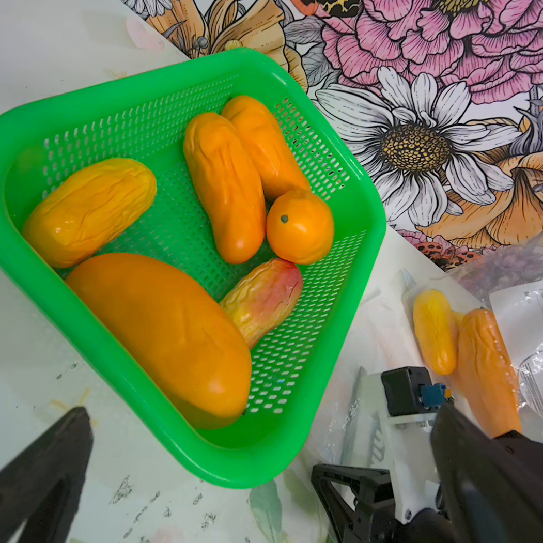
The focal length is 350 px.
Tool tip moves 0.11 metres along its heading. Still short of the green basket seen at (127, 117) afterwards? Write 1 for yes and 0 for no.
1
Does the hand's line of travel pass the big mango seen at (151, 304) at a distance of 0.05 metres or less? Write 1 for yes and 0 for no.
0
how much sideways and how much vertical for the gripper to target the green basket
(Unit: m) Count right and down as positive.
(-0.113, -0.037)
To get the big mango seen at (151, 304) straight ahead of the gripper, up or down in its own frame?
down
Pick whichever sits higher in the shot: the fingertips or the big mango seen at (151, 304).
the big mango seen at (151, 304)
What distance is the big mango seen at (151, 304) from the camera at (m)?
0.240
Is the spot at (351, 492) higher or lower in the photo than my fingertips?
lower
